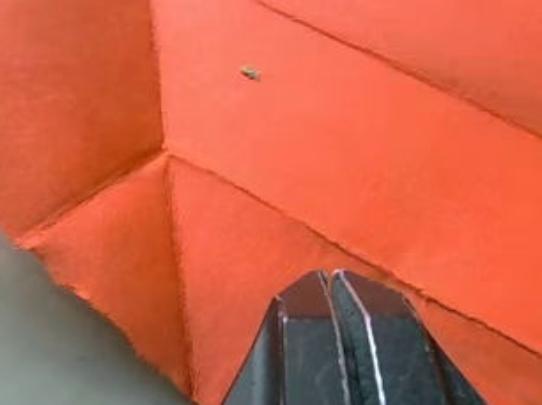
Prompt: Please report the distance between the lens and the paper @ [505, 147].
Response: 12.1 centimeters.

